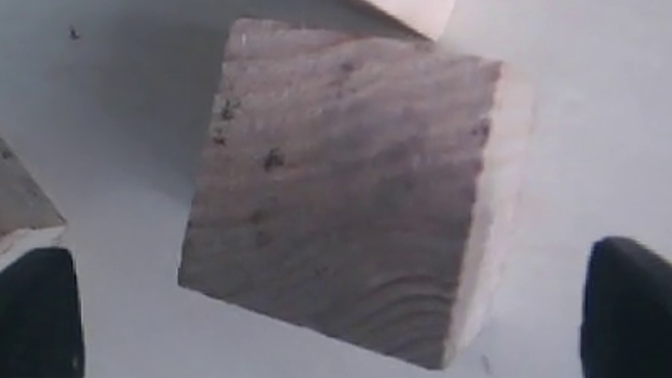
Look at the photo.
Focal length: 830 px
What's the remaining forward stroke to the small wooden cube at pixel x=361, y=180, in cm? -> 2.0 centimeters
